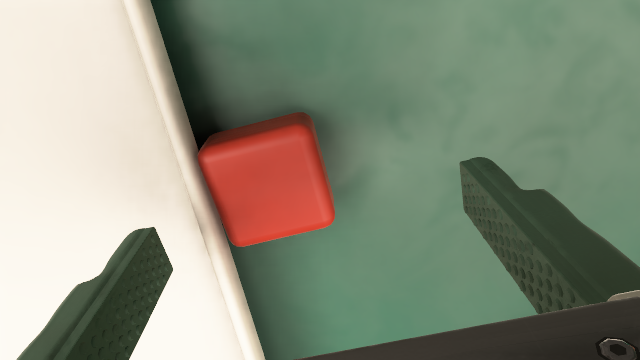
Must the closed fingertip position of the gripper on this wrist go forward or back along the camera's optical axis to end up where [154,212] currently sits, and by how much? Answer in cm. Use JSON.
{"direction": "forward", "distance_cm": 3.4}

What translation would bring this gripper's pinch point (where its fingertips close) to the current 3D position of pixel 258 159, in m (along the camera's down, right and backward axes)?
(-0.022, -0.021, -0.017)

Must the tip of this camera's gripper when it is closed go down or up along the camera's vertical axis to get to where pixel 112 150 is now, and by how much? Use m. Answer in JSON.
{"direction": "up", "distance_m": 0.026}

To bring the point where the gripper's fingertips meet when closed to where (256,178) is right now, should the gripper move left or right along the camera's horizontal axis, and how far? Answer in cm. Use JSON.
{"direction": "left", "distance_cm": 2.2}

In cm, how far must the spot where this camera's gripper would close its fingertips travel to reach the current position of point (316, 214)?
2.8

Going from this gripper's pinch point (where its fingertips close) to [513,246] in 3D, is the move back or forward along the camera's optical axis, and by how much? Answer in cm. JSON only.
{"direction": "back", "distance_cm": 4.5}

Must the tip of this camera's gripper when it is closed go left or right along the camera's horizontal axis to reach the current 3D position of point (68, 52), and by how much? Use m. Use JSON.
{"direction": "left", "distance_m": 0.096}

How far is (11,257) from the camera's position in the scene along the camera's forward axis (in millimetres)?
196

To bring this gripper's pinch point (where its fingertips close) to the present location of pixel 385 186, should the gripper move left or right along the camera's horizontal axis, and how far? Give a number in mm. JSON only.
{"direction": "right", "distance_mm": 36}

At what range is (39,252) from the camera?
19.4cm

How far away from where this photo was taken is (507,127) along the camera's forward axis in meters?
0.20

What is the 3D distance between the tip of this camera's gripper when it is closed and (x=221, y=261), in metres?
0.05

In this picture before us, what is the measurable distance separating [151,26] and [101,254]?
0.11 metres

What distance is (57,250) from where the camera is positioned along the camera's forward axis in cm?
19.4

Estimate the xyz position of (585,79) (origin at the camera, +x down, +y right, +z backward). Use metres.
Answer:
(-0.045, 0.119, -0.187)

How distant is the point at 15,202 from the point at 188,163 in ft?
0.29

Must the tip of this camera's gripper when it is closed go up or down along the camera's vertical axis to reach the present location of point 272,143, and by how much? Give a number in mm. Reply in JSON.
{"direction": "up", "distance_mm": 28}

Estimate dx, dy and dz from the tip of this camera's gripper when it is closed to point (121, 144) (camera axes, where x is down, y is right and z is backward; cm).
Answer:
(-2.9, -8.0, -2.4)

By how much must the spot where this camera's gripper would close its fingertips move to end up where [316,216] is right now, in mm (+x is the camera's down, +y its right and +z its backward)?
(2, 2, -28)

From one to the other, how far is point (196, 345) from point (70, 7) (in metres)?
0.16
